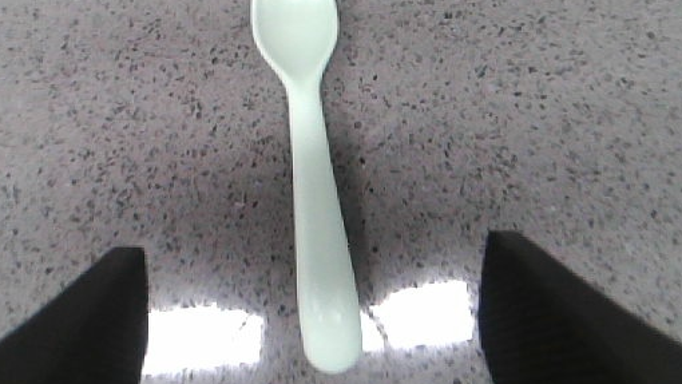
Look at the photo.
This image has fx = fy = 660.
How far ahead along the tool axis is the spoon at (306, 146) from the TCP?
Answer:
0.12 m
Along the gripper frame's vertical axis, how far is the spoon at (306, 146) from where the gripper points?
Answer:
Down by 0.03 m
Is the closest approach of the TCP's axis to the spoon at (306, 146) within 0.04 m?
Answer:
Yep
